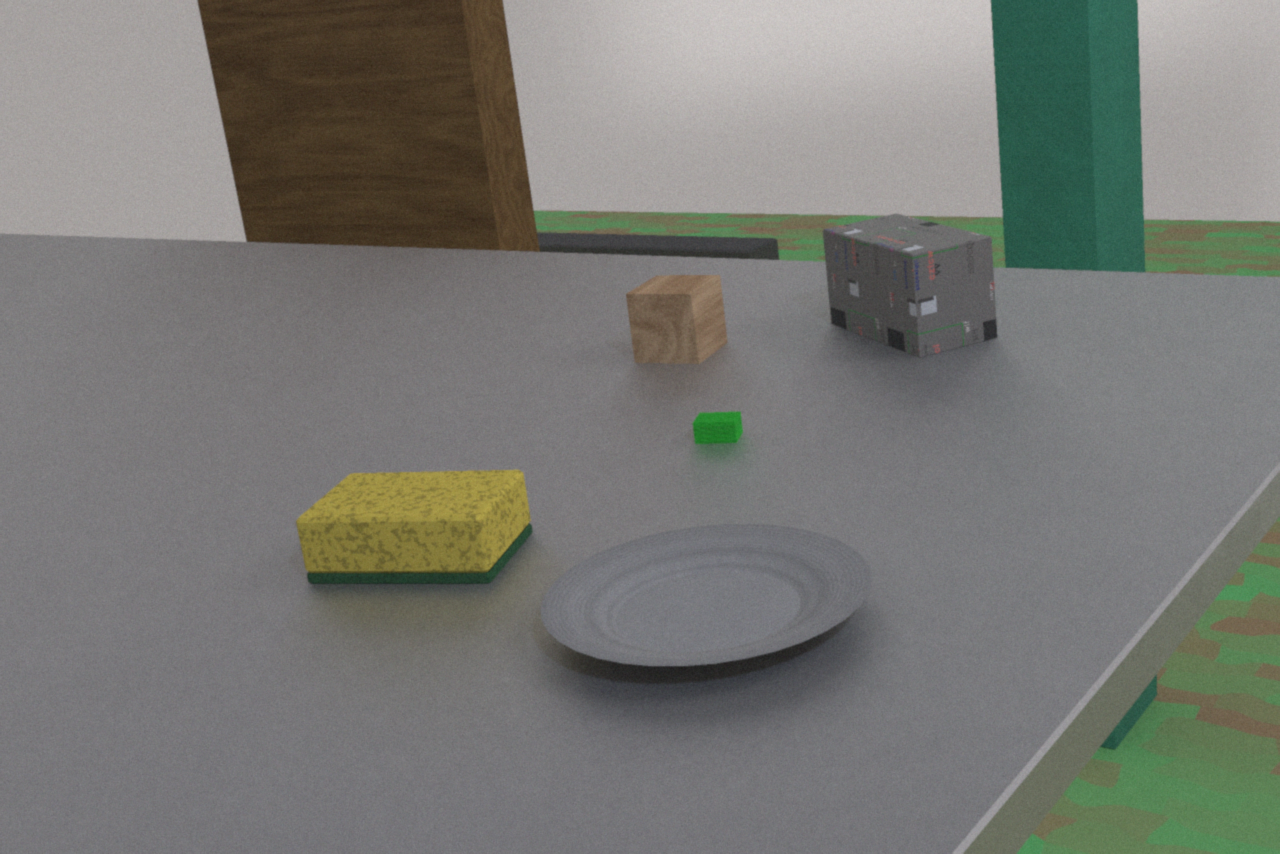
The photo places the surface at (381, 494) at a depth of 88.5 cm.
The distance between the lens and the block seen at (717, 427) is 100.6 cm.
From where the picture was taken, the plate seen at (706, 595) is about 79.0 cm away.
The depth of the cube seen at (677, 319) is 117.3 cm.
